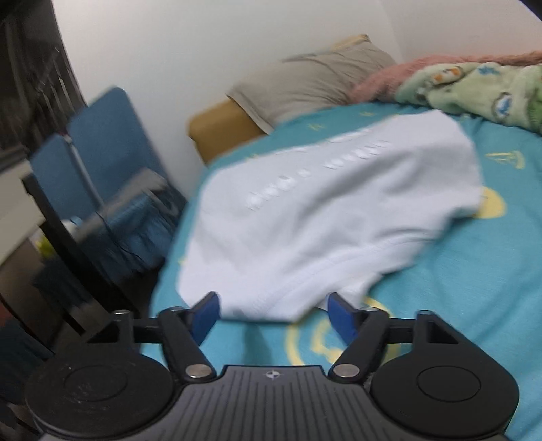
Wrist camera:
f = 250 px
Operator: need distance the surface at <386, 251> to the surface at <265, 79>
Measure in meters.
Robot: 0.847m
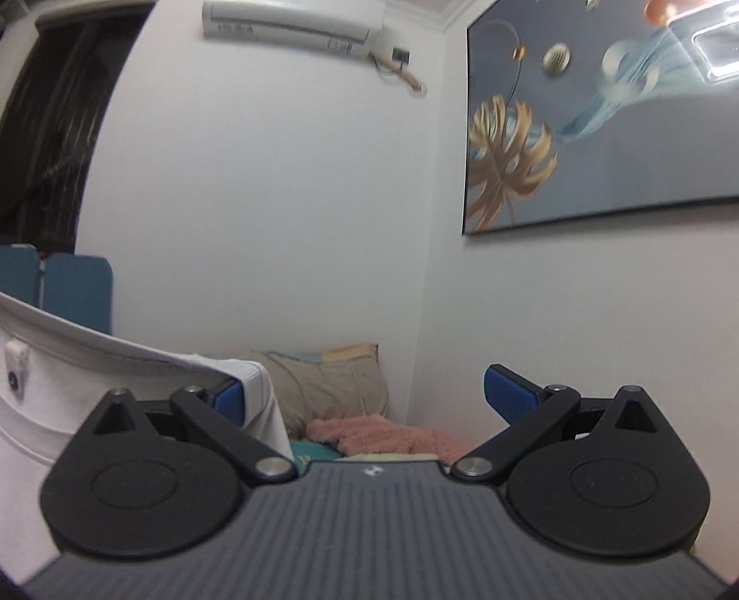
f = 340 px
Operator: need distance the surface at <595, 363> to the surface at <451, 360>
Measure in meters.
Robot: 0.625m
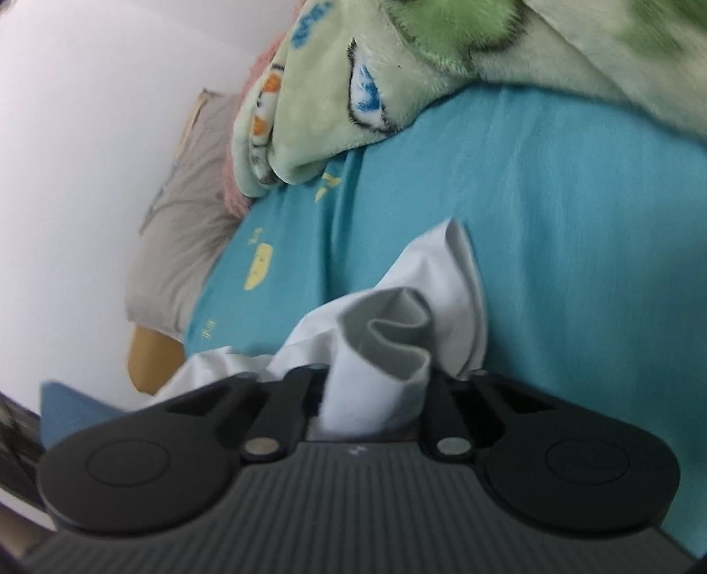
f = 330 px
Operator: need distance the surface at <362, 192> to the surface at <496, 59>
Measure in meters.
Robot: 0.152m
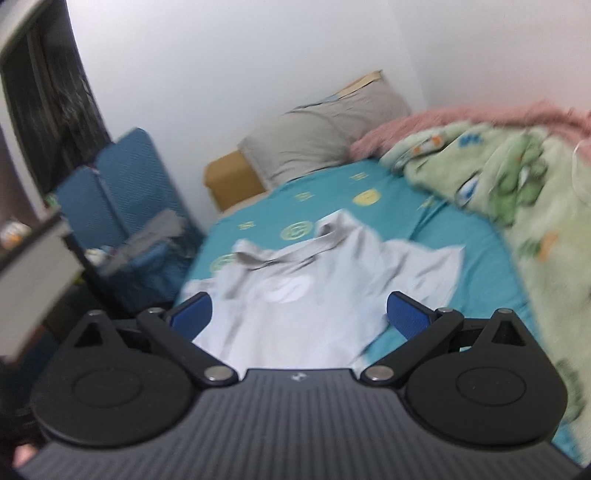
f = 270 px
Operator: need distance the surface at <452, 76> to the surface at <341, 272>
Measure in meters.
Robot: 0.933m
